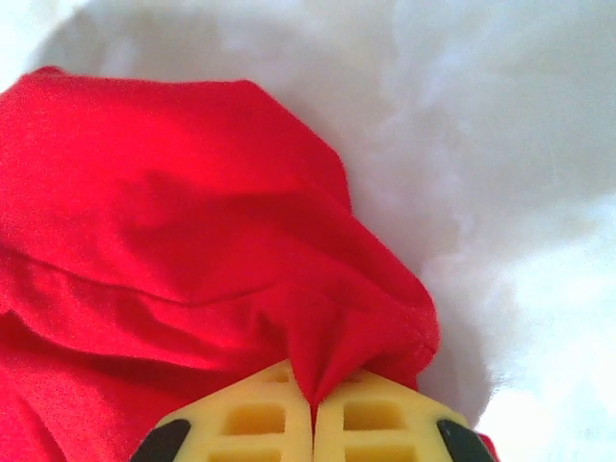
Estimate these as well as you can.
(1) Which is farther away in this picture, the spot at [41, 13] or the t-shirt at [174, 221]?
Solution: The spot at [41, 13].
(2) camera to the spot at [128, 231] distance pls
Answer in mm.
Solution: Approx. 111 millimetres.
(3) Give the 3D distance separating the spot at [41, 13] and the t-shirt at [174, 221]. Answer in mm.
Solution: Approx. 100 millimetres.
(4) distance camera the spot at [116, 197]
Answer in mm.
Solution: Approx. 110 millimetres.
(5) Would you say the spot at [330, 430] or the spot at [121, 111] is farther from the camera?
Solution: The spot at [121, 111].
